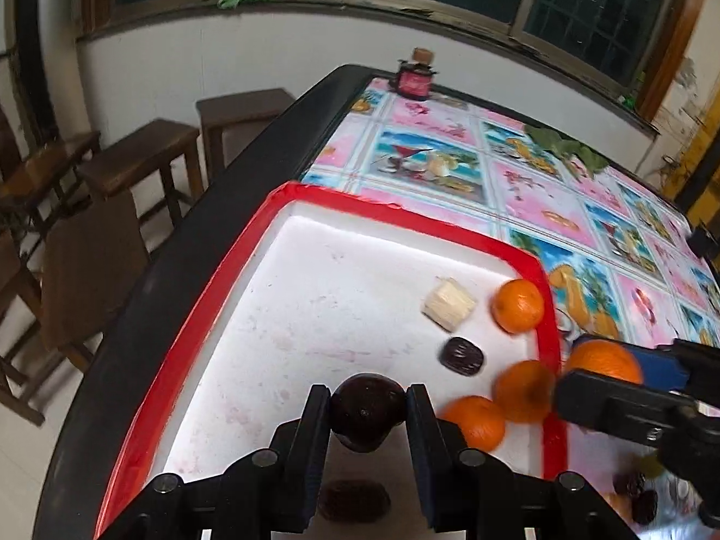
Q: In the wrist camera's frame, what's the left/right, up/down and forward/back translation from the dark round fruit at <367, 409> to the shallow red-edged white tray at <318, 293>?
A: Left 30 mm, up 44 mm, forward 97 mm.
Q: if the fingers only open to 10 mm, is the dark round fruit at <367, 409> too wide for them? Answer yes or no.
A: Yes.
